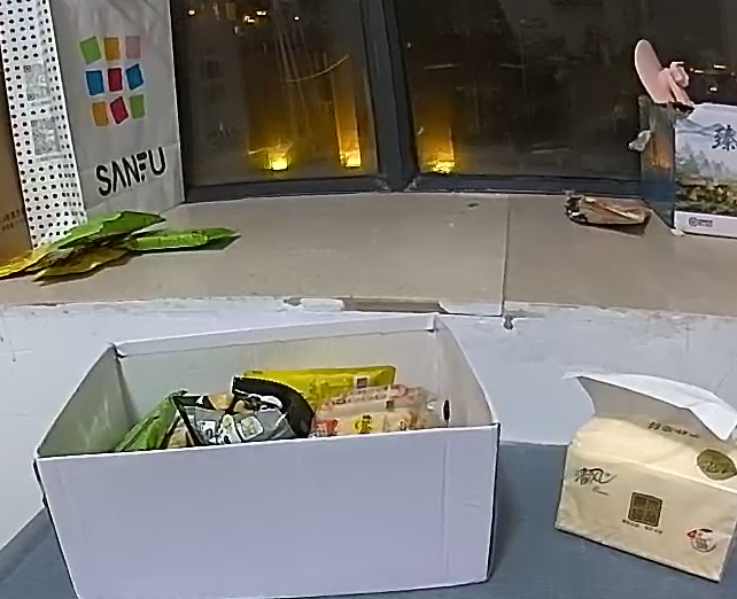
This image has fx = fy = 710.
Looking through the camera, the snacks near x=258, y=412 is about 49 centimeters away.
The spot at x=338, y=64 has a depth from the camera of 111 centimeters.
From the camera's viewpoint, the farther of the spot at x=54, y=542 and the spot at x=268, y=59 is the spot at x=268, y=59.
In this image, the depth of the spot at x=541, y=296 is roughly 60 centimeters.
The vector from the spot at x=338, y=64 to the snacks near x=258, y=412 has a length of 77 centimeters.
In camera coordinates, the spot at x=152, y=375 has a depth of 59 centimeters.
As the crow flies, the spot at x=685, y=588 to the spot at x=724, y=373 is 21 centimeters.
